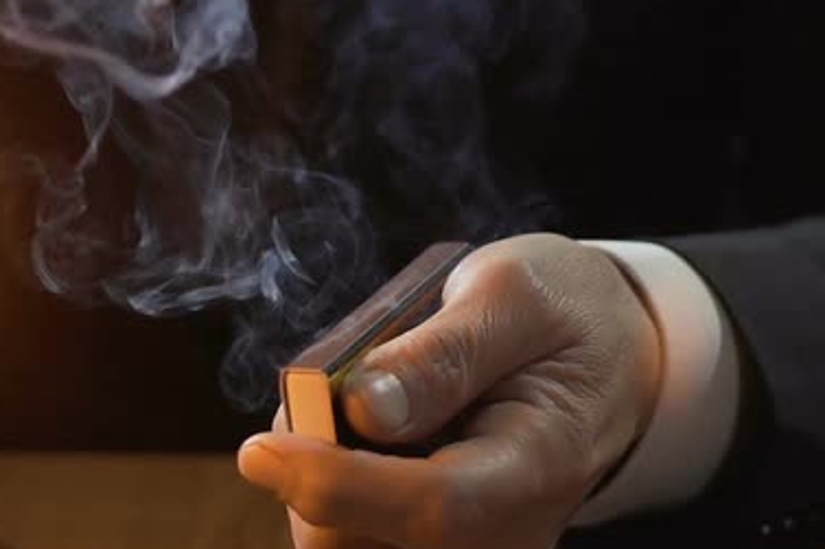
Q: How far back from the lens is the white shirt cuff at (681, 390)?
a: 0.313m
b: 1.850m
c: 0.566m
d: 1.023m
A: c
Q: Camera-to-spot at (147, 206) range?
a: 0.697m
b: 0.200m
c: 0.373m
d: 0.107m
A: a
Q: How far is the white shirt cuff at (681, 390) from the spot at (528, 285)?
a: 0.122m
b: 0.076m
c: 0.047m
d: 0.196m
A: b
